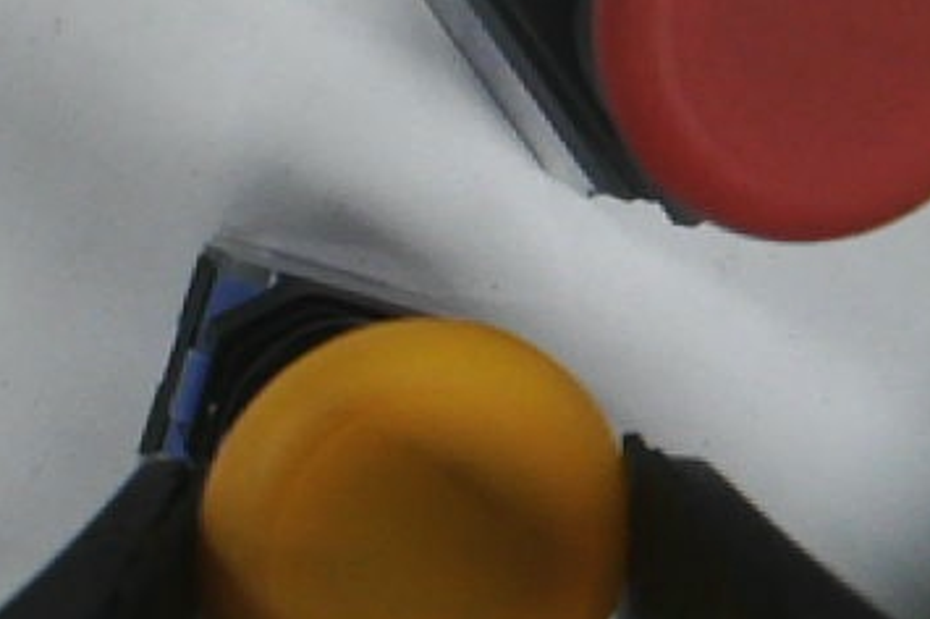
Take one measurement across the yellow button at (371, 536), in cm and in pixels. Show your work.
Actual size ≈ 3.7 cm
Edge pixels: (203, 536), (624, 536)
Size in the image = 624 - 203 = 421 px
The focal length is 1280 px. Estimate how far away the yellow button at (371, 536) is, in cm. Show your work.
Depth = focal length * actual size / size in the image = 1280 * 3.7 / 421 = 11.2 cm
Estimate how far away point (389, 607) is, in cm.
10.9
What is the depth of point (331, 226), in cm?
17.9
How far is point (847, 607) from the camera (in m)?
0.092
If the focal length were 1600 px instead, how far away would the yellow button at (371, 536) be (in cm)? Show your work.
Depth = focal length * actual size / size in the image = 1600 * 3.7 / 421 = 14.1 cm
